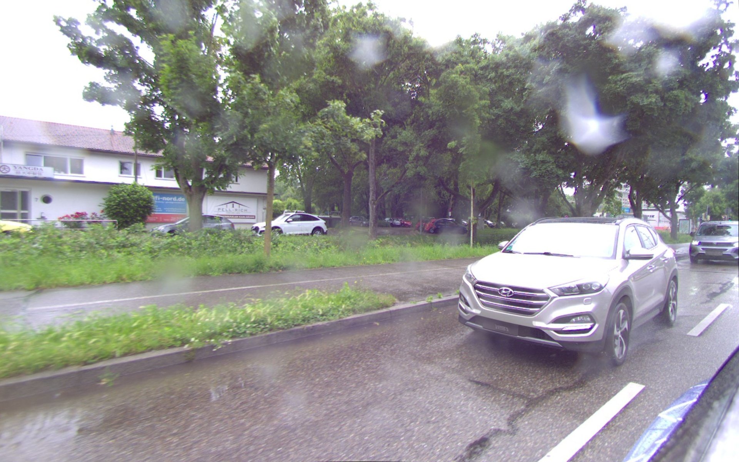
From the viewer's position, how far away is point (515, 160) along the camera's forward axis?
2020 cm

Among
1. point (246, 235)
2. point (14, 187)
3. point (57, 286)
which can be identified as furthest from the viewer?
point (14, 187)

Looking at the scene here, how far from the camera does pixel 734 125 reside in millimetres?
25137

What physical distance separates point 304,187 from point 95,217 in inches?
1220

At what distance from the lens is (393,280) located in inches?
346

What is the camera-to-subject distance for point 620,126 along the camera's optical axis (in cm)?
1812

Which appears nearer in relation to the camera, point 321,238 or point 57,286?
point 57,286

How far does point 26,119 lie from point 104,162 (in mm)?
8770

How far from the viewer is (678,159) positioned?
25.0 meters

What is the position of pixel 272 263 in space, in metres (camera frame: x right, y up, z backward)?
(-2.38, -0.93, -9.85)

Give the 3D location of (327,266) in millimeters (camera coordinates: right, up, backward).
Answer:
(-1028, -1050, -10577)

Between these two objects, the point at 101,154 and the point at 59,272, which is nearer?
the point at 59,272

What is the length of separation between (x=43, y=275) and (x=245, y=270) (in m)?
3.72

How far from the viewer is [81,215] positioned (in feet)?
76.5

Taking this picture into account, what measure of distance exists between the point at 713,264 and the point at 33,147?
42547 millimetres

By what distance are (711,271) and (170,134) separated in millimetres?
20803

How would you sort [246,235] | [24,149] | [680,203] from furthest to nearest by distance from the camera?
[680,203] → [24,149] → [246,235]

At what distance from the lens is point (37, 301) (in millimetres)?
5941

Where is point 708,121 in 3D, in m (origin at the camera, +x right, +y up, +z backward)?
(16.67, 4.88, -18.50)

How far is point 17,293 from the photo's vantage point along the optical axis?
646 cm

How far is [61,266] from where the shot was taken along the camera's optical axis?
27.7 feet

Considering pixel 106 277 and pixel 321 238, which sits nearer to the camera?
pixel 106 277

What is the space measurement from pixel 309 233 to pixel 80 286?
43.0 feet
